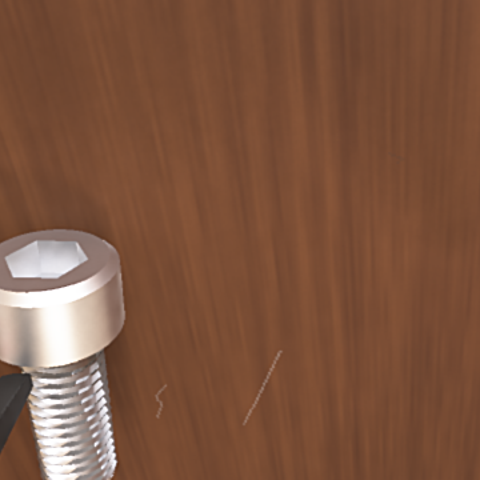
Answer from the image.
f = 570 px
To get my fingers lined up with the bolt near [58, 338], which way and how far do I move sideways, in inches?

2 inches to the left.

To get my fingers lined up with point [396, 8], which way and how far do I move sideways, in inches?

1 inch to the right.

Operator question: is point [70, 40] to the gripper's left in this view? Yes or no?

Yes.

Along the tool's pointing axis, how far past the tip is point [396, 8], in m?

Roughly 0.03 meters.

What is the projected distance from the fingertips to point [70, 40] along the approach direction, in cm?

Roughly 3 centimeters.

